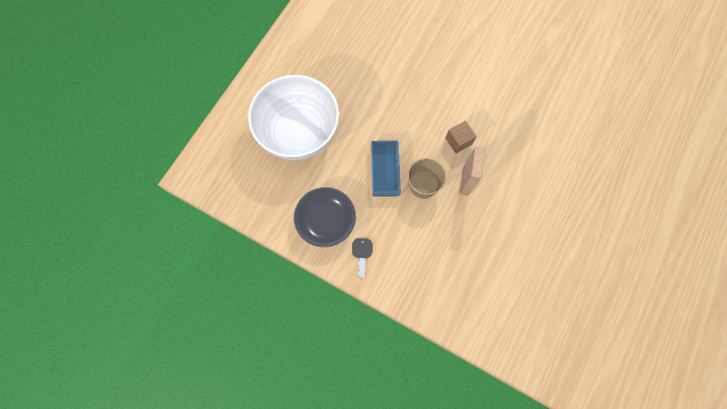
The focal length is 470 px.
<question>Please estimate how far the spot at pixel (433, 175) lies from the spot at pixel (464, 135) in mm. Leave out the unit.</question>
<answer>68</answer>
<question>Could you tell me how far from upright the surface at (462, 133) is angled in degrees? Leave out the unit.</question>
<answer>90</answer>
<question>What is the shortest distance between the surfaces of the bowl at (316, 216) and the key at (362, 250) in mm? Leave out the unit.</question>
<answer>14</answer>
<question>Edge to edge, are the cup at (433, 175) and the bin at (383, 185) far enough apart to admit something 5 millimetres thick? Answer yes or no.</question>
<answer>Yes.</answer>
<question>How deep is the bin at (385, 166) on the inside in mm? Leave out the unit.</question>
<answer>15</answer>
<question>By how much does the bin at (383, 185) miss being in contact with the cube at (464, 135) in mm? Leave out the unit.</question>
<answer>69</answer>
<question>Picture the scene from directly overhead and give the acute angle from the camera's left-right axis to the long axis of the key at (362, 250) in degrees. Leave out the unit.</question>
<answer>88</answer>
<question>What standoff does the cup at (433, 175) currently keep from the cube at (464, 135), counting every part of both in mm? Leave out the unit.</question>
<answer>42</answer>
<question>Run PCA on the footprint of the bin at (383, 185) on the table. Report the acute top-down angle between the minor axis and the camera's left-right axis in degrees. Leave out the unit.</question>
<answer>2</answer>
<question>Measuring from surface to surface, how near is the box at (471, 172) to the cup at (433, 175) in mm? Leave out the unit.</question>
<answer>25</answer>
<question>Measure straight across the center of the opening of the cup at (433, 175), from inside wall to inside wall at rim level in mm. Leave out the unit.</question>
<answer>48</answer>
